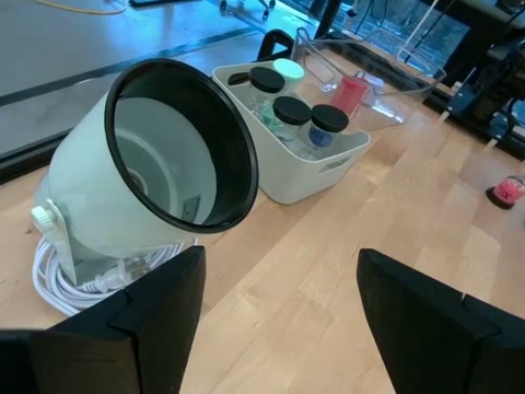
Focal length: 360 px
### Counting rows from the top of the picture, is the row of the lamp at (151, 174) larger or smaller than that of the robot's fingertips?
Smaller.

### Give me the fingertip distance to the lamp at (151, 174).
About 21.0 cm.

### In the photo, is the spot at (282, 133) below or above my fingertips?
Above.

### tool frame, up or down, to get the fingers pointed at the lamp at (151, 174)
Down.

